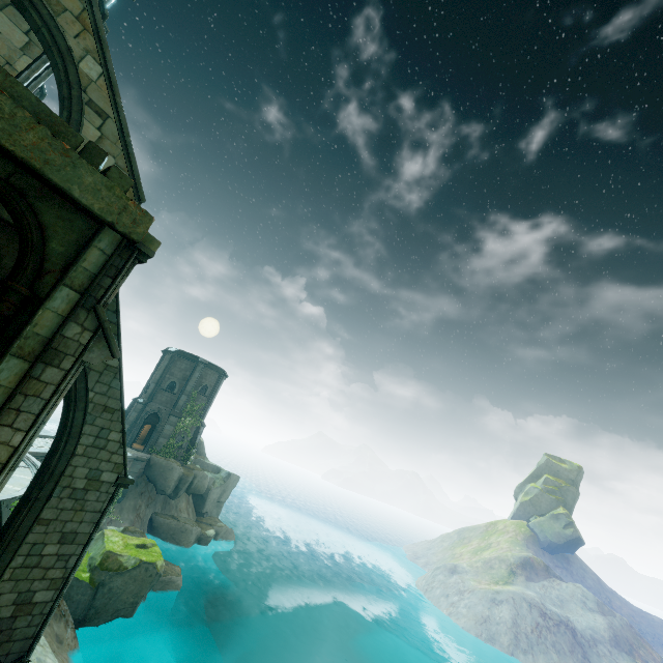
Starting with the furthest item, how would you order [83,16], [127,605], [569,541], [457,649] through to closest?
[569,541]
[457,649]
[127,605]
[83,16]

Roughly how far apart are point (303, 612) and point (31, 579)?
128 feet

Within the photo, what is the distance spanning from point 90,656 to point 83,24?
23.3 m

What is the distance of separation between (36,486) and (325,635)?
125ft

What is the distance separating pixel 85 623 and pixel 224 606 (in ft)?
73.0

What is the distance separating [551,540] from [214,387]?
57051 millimetres

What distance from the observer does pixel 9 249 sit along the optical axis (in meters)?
8.57

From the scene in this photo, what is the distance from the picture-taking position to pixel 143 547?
53.6 feet

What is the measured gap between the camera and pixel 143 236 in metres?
7.19

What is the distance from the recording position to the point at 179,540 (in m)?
26.5

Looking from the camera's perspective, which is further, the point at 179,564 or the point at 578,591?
the point at 578,591

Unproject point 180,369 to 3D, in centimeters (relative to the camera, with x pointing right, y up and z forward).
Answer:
(-1509, -379, 3319)

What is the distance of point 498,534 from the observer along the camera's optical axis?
5584cm

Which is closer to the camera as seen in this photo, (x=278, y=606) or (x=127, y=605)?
(x=127, y=605)

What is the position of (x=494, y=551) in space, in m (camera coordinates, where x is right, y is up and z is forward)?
(24.79, -33.45, 50.38)

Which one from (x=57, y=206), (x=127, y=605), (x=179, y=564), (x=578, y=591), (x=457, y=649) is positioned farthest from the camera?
(x=578, y=591)

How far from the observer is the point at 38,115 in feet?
19.0

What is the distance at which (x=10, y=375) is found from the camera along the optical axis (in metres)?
5.71

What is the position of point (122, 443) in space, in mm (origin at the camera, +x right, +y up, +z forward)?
(-6863, -3695, 10898)

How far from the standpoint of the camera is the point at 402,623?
3534 centimetres

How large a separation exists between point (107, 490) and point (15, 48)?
1529 centimetres

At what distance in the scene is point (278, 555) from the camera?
60656 mm

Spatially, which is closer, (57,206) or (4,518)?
(57,206)
